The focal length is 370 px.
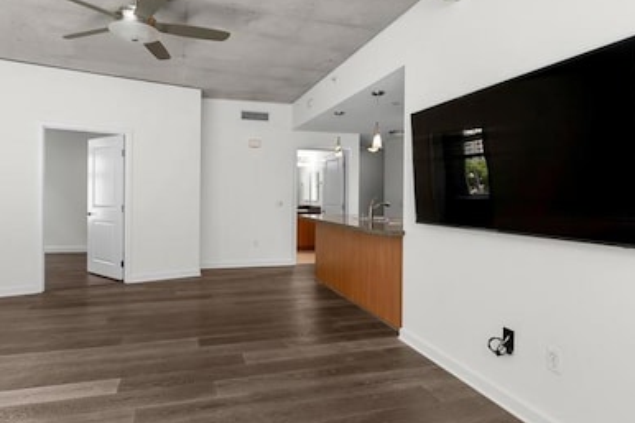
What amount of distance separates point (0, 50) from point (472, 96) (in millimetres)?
4876

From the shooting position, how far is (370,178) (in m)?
9.39

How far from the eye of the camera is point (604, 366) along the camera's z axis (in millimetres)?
1952

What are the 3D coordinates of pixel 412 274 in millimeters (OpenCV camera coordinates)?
(767, 510, 3338)

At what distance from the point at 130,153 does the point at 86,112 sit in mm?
780

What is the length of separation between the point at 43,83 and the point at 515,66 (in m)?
5.11

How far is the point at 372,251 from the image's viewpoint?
4035 mm

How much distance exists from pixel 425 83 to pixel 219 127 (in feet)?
13.1

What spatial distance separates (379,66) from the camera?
144 inches

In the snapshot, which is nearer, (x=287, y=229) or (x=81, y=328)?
(x=81, y=328)

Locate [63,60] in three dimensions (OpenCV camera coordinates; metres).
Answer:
(-3.13, -1.86, 4.02)

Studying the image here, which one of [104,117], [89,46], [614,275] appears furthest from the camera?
[104,117]

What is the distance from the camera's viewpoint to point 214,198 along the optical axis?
20.1 feet

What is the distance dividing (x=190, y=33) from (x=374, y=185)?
282 inches

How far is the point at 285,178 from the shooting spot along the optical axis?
6571mm

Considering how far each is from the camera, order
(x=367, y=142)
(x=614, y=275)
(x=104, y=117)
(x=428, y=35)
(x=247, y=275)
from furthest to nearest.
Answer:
(x=367, y=142)
(x=247, y=275)
(x=104, y=117)
(x=428, y=35)
(x=614, y=275)

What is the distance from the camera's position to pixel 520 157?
2.16m

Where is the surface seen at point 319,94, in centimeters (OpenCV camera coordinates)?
(-1, -171, 523)

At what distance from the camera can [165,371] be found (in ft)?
8.69

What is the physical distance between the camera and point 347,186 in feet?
24.1

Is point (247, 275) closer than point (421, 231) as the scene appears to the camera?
No

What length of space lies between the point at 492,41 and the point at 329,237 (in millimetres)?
3282
